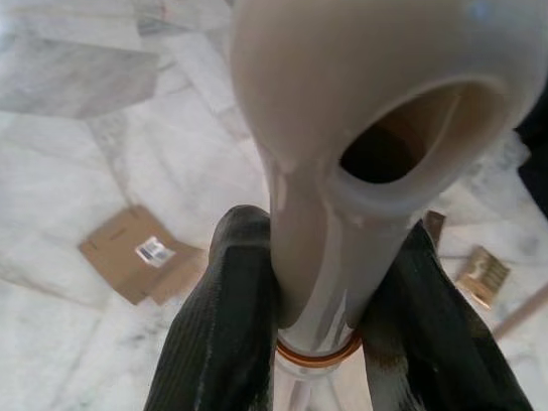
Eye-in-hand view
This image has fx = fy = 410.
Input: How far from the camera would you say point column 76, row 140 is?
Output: Approximately 102.4 cm.
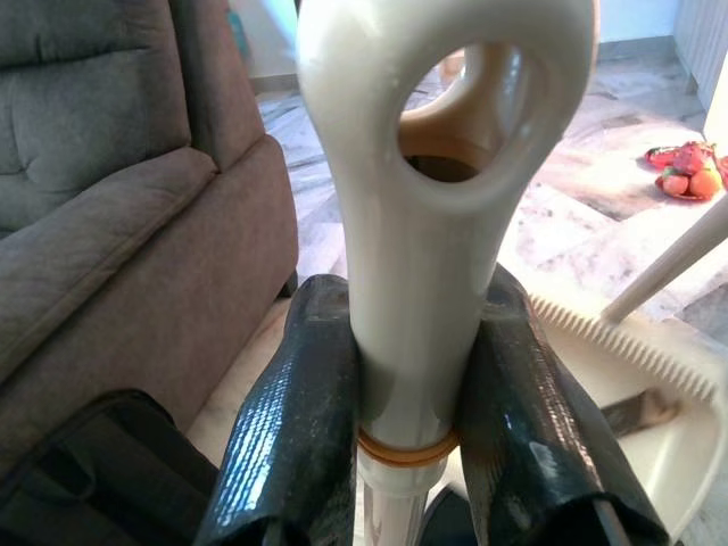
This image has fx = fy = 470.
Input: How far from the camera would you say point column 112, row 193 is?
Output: Approximately 77.6 cm.
